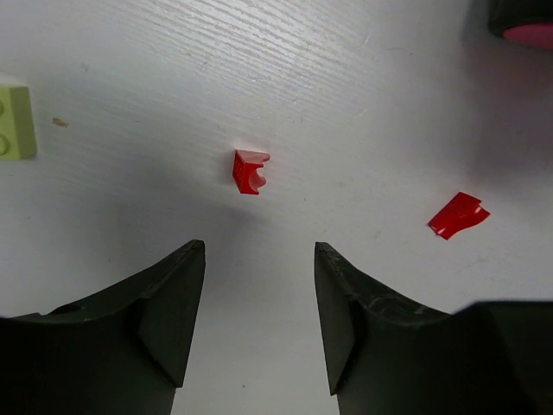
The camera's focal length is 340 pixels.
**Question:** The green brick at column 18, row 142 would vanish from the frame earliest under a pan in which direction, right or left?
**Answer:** Right

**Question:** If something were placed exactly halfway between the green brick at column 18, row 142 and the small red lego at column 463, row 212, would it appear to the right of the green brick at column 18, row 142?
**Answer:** Yes

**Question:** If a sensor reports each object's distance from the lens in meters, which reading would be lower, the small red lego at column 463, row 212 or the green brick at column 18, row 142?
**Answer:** The green brick

